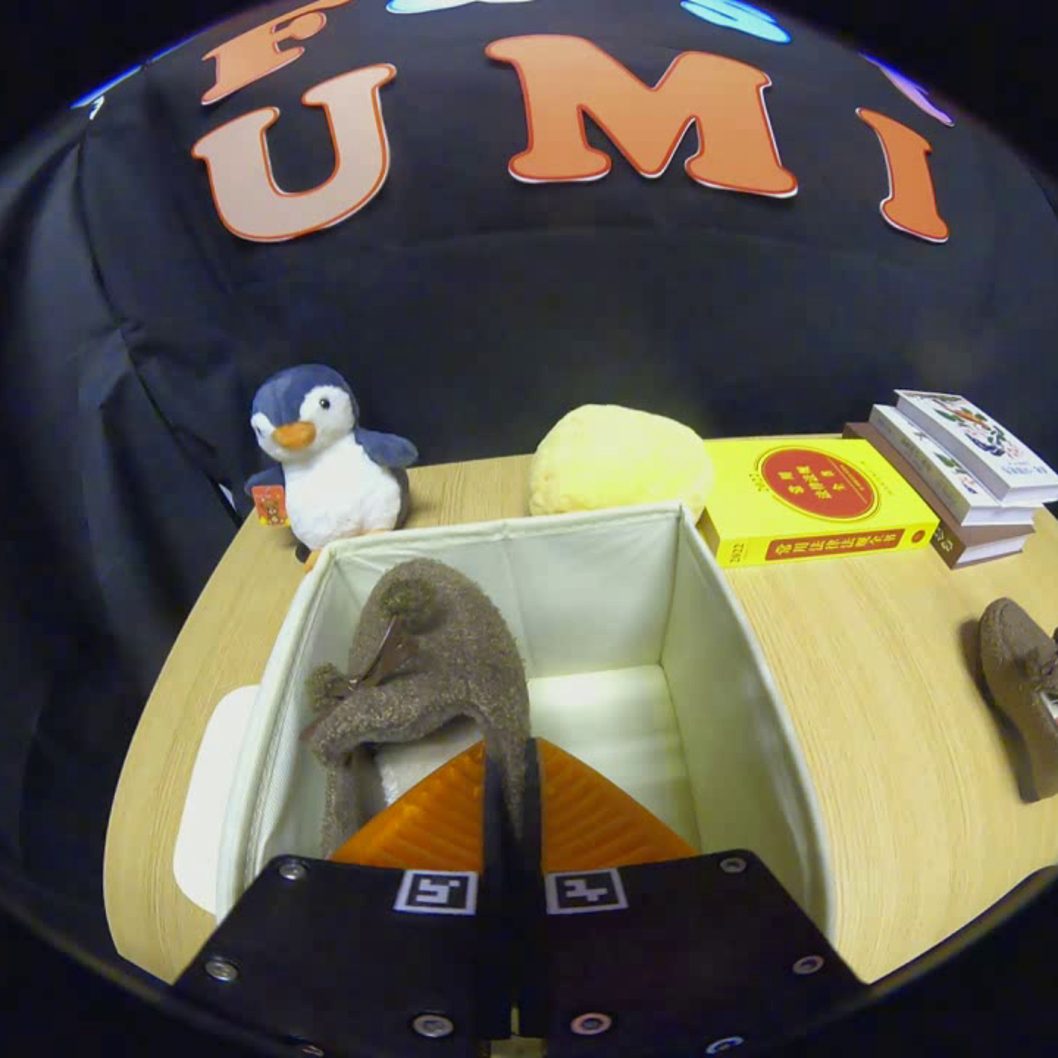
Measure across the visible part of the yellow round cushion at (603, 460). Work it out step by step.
Physical size ≈ 15.3 cm
Opposite edges: (533, 458), (712, 464)
Apparent size = √((712 − 533)² + (464 − 458)²) = 179 px
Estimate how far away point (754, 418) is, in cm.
60.7
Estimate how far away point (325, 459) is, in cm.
40.7
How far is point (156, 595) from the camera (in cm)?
67.3
